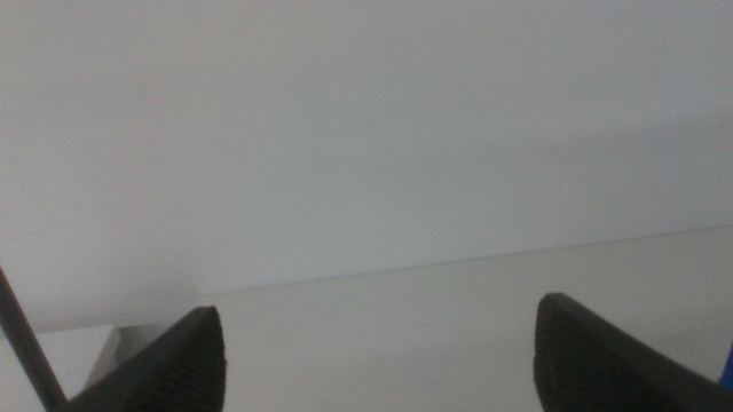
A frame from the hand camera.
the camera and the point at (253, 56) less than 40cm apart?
no
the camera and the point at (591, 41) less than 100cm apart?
yes
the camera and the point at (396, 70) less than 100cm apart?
yes
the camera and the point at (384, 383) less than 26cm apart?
no
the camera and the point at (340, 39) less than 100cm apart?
yes
